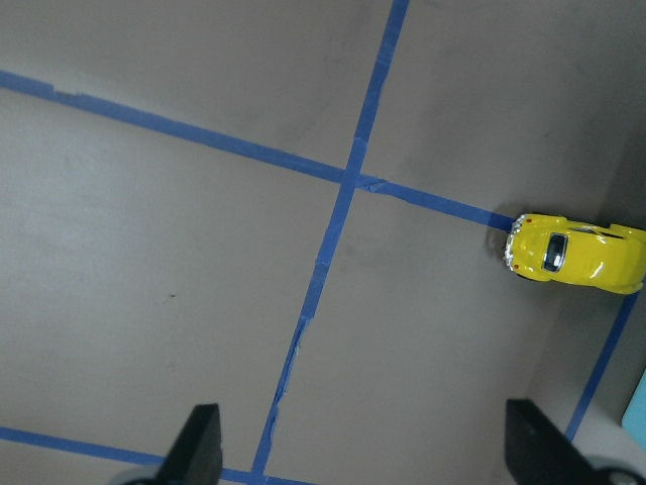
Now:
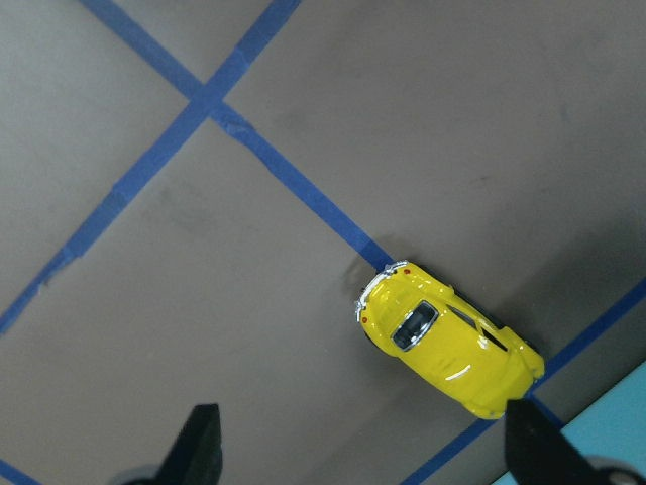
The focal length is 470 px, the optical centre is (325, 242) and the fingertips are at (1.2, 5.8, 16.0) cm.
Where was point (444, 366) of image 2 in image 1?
[588, 268]
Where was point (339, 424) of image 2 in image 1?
[529, 350]
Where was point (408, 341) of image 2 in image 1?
[554, 265]
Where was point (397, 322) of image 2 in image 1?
[541, 256]
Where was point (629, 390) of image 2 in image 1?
out of view
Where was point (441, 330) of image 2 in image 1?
[574, 246]
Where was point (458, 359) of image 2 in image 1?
[595, 259]
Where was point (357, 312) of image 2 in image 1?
[509, 264]
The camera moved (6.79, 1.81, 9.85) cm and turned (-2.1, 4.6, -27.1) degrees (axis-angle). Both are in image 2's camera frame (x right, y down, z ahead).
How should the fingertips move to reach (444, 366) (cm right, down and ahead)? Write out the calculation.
In image 1: (588, 268)
Lens distortion: small
Without the rotation = (588, 268) rotated by (2.1, -4.6, 27.1) degrees = (506, 354)
Parallax in x = 506 - 444 = 62 px
Pixels from centre = 506 - 325 = 181 px
Depth = (focal length * move right - pixels from centre * move ahead) / parallax = (470 * 6.79 - 181 * 9.85) / 62 = (3191.3 - 1782.85) / 62 = 1408.45 / 62 = 22.7 cm
Right of the camera = (x - centre x) * depth / focal length = (444 - 325) * 22.7 / 470 = 5.7 cm
Down from the camera = (y - centre y) * depth / focal length = (366 - 242) * 22.7 / 470 = 6.0 cm
From the fingertips = (right, down, depth) - fingertips = (5.7, 6.0, 22.7) - (1.2, 5.8, 16.0) = (4.5, 0.2, 6.7) cm
Between the fingers? no
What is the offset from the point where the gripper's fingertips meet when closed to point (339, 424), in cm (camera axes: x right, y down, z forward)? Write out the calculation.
In image 1: (529, 350)
Lens distortion: small
Without the rotation = (529, 350) rotated by (2.1, -4.6, 27.1) degrees = (421, 399)
Parallax in x = 421 - 339 = 82 px
Pixels from centre = 421 - 325 = 96 px
Depth = (focal length * move right - pixels from centre * move ahead) / parallax = (470 * 6.79 - 96 * 9.85) / 82 = (3191.3 - 945.6) / 82 = 2245.7 / 82 = 27.4 cm
Right of the camera = (x - centre x) * depth / focal length = (339 - 325) * 27.4 / 470 = 0.8 cm
Down from the camera = (y - centre y) * depth / focal length = (424 - 242) * 27.4 / 470 = 10.6 cm
From the fingertips = (right, down, depth) - fingertips = (0.8, 10.6, 27.4) - (1.2, 5.8, 16.0) = (-0.4, 4.8, 11.4) cm
Between the fingers? no
